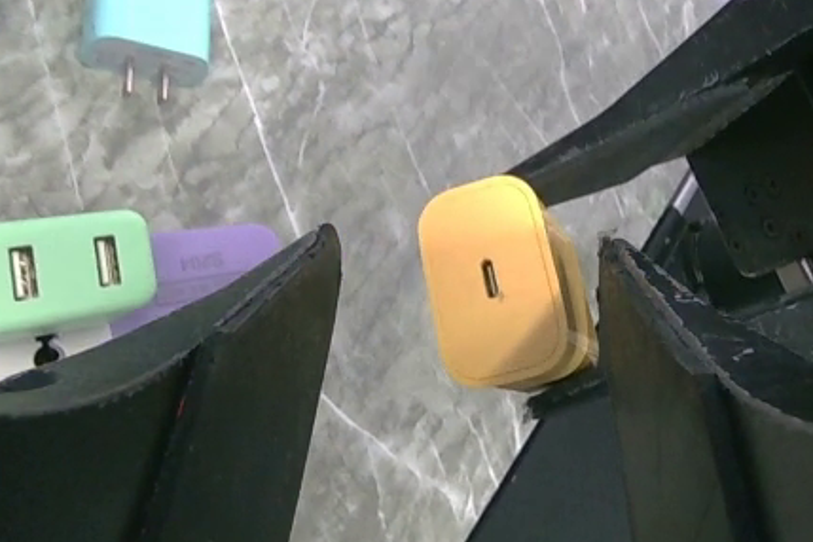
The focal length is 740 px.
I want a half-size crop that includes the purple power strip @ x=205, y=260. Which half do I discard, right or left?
right
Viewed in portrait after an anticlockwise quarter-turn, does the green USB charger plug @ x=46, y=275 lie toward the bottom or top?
bottom
